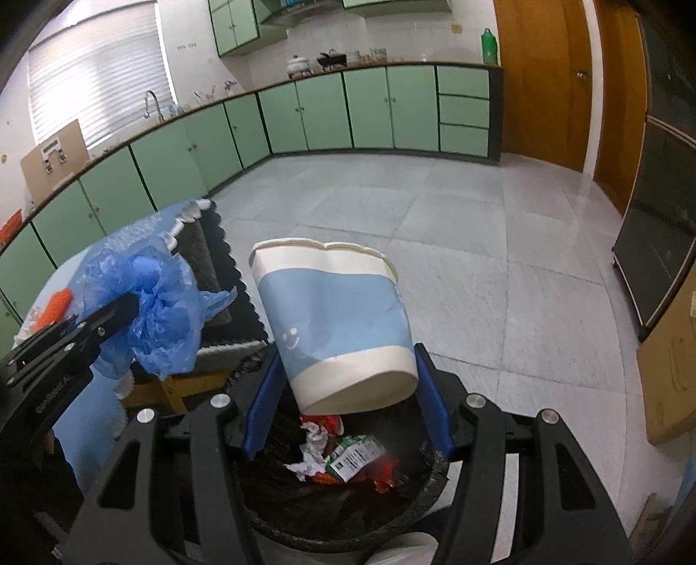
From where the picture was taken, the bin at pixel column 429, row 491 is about 9 in away.
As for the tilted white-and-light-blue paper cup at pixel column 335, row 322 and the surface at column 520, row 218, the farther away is the surface at column 520, row 218.
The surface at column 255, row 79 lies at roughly 90 in from the camera.
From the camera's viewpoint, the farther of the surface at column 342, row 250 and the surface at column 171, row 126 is the surface at column 171, row 126.
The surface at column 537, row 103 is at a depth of 55 in.
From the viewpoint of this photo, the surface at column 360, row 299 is 4 in away.
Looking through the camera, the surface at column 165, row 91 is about 59 in away.
